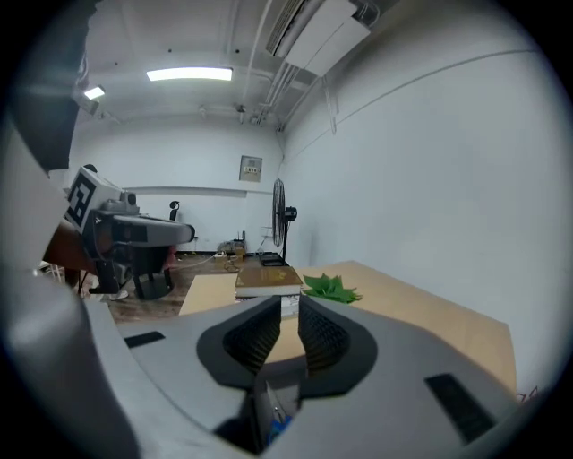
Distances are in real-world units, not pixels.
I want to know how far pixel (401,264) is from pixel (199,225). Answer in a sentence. The vector from pixel (401,264) to pixel (199,225) has a length of 300.6 centimeters.
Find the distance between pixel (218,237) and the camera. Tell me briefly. The camera sees pixel (218,237) at a depth of 255.2 centimeters.
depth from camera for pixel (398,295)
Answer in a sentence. From where the picture was taken, pixel (398,295) is about 44.1 centimeters away.
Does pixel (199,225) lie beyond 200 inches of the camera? No
